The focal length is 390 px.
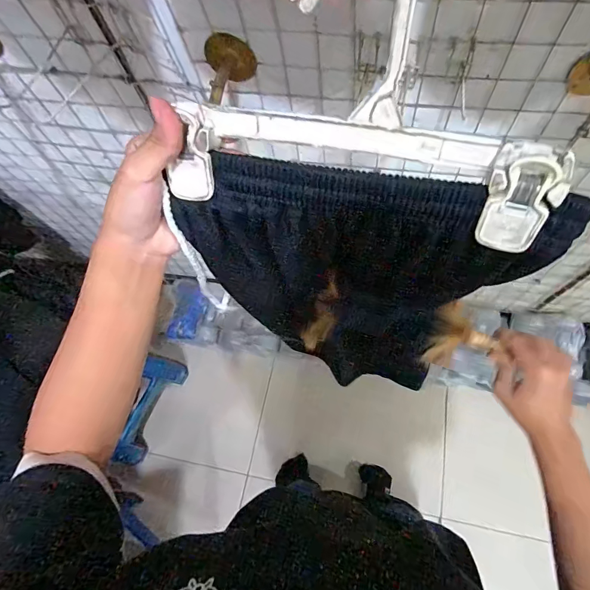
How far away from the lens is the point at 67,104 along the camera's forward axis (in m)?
0.730

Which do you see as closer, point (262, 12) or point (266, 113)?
point (266, 113)

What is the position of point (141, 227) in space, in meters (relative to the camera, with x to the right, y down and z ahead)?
(-0.104, -0.047, 0.269)

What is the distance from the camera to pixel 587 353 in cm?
123.1

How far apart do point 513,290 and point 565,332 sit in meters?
0.257

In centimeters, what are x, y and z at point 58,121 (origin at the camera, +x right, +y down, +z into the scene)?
(-47.0, -34.9, 77.9)

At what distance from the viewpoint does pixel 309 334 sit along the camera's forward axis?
0.433 metres

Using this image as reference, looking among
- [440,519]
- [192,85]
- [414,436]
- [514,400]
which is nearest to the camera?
[514,400]

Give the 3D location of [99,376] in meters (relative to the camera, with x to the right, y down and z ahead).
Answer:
(-0.154, 0.064, 0.320)

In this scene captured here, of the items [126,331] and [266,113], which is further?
[126,331]

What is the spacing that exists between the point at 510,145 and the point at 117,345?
1.006ft

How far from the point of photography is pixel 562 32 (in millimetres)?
425

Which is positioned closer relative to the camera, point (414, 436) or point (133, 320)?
point (133, 320)

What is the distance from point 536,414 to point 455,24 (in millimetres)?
467

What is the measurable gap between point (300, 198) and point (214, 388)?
1.155 metres

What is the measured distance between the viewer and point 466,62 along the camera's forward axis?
1.569 feet

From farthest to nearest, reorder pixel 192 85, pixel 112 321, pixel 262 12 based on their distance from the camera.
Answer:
1. pixel 192 85
2. pixel 262 12
3. pixel 112 321

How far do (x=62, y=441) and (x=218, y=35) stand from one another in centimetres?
52.6

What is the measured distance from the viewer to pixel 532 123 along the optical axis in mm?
552

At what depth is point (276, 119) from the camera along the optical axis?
23.7 cm

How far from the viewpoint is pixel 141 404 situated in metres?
1.243

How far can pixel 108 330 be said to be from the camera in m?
0.308

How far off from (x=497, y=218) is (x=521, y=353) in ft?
0.911
